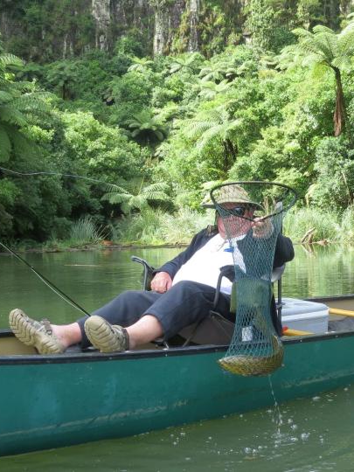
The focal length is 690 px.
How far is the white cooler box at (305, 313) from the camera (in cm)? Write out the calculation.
Opposite edges: (280, 312), (329, 319)
Actual span ≈ 37.7 cm
Span in the image = √((329 − 280)² + (319 − 312)²) = 49 px
Distance = focal length × actual span / span in the image = 690 × 37.7 / 49 = 530.9 cm
